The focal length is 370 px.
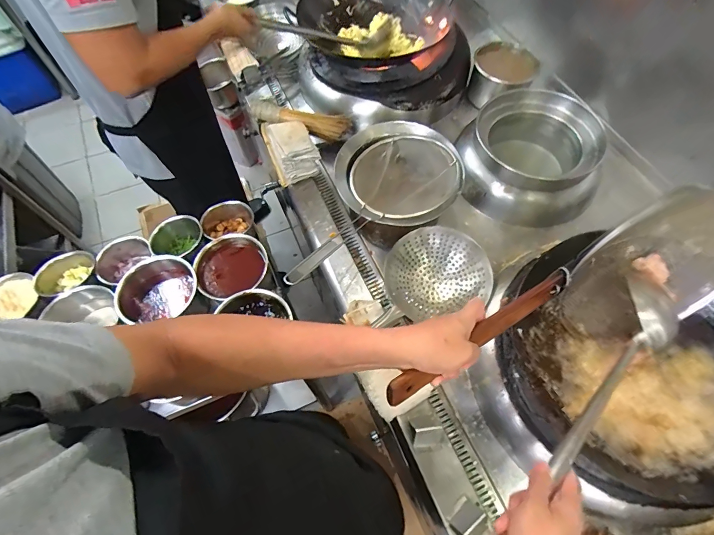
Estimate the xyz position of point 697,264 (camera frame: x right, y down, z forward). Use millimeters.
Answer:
(564, -5, 616)

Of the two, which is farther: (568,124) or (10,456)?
(568,124)

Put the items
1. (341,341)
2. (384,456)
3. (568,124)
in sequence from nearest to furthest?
(341,341), (568,124), (384,456)

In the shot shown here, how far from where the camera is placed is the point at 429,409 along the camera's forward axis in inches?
28.14

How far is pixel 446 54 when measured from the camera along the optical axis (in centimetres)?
100.1

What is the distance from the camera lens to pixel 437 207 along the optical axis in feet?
2.613

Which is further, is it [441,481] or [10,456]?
[441,481]

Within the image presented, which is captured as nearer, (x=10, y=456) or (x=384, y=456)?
(x=10, y=456)

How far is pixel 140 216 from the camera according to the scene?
190.3 cm

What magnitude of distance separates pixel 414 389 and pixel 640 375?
45.0cm

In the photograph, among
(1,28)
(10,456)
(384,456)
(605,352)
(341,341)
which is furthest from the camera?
(1,28)

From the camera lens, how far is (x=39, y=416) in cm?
19.5

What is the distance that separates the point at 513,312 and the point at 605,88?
38.95 inches

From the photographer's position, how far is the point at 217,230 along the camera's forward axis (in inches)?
35.21

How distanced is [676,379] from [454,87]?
2.820 feet

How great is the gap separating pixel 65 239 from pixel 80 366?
1.588 metres

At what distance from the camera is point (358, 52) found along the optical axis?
3.401 feet

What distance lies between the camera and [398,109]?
3.484 feet

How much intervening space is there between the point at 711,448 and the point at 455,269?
1.662 ft

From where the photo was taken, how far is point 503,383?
70.6cm

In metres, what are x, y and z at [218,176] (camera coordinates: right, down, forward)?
(-0.468, -0.309, 1.259)

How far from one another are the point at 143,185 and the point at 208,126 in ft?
3.446

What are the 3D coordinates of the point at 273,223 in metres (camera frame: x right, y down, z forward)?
(-0.399, -0.210, 1.769)
